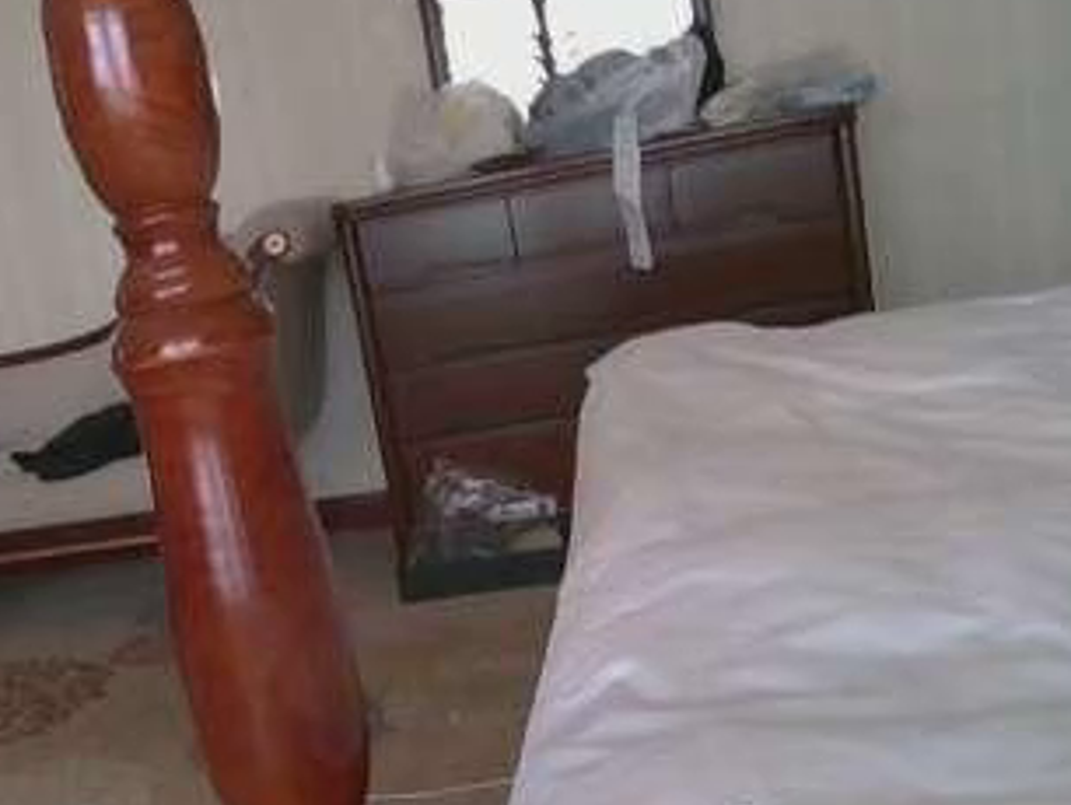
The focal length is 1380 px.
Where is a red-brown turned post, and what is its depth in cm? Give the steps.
Position in the image: (267, 663)
Endpoints: (122, 326), (251, 294)
Size in the image = sqrt((251 - 122)**2 + (326 - 294)**2) = 133 px
True size ~ 6.8 cm
Distance = focal length * true size / size in the image = 1380 * 6.8 / 133 = 70.6 cm
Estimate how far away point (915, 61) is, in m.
3.348
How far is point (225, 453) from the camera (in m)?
0.711
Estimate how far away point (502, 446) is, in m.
3.273
